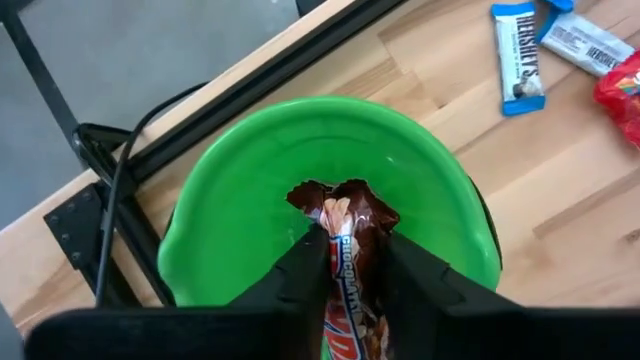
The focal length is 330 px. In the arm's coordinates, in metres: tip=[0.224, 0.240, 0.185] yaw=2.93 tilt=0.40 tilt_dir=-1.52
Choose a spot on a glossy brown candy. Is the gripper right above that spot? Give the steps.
Glossy brown candy: pixel (344, 235)
Going straight down, the gripper lands at: (352, 239)
Gap right in the image ~ -0.002 m
Gap up in the image ~ 0.004 m
Image right, in the arm's axes = (cos(yaw), sin(yaw)) = (cos(2.93), sin(2.93)) = (-0.978, 0.210)
Image up, in the arm's axes = (-sin(yaw), cos(yaw)) = (-0.210, -0.978)
Move = gap right * image right + gap up * image up = -0.002 * (-0.978, 0.210) + 0.004 * (-0.210, -0.978) = (0.001, -0.004) m
Target = tip + move = (0.224, 0.240) + (0.001, -0.004) = (0.225, 0.236) m
Distance to move = sqrt(0.001**2 + (-0.004)**2) = 0.004 m
Lined up (within 0.02 m)? 0.004 < 0.02, so yes
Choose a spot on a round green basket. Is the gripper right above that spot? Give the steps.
Round green basket: pixel (240, 190)
Going straight down, the gripper lands at: (352, 239)
Gap right in the image ~ -0.075 m
Gap up in the image ~ 0.019 m
Image right, in the arm's axes = (cos(yaw), sin(yaw)) = (cos(2.93), sin(2.93)) = (-0.978, 0.210)
Image up, in the arm's axes = (-sin(yaw), cos(yaw)) = (-0.210, -0.978)
Move = gap right * image right + gap up * image up = -0.075 * (-0.978, 0.210) + 0.019 * (-0.210, -0.978) = (0.069, -0.034) m
Target = tip + move = (0.224, 0.240) + (0.069, -0.034) = (0.293, 0.206) m
Distance to move = sqrt(0.069**2 + (-0.034)**2) = 0.077 m
Lined up (within 0.02 m)? 0.077 >= 0.02, so no
